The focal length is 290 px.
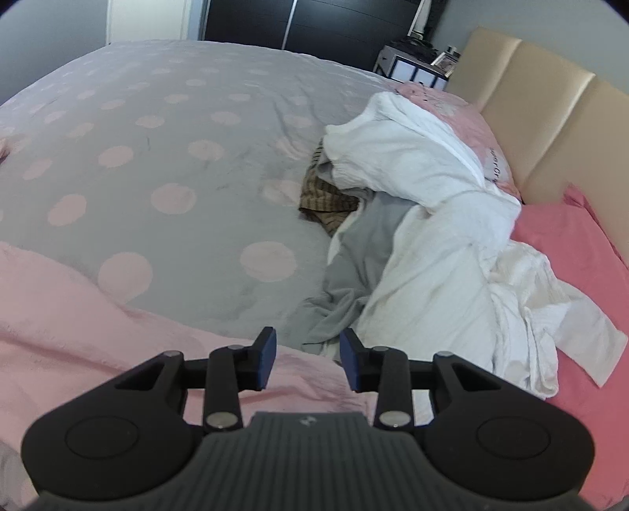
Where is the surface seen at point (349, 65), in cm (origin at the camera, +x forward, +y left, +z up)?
(196.0, -32.4, 160.2)

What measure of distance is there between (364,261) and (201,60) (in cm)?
105.3

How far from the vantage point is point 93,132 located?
1.508 feet

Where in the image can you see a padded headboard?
[550, 130]

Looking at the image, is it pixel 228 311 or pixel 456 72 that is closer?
pixel 228 311

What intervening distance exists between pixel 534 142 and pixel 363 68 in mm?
1766

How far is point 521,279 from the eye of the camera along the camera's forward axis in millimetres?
360

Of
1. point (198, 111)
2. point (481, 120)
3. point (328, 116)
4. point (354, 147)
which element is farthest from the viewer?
point (481, 120)

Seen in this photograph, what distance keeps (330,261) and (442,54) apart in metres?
1.789

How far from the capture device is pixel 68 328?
0.702 feet

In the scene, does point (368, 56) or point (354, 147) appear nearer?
point (354, 147)

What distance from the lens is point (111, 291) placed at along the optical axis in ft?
0.944

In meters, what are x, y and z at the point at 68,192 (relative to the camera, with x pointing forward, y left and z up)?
(0.351, 0.395, 0.117)

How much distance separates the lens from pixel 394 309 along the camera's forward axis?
0.253 meters

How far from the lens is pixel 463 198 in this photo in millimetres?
302

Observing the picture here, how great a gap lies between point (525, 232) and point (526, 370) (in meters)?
0.279

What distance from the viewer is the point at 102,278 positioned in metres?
0.293

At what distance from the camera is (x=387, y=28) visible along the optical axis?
1.677 m
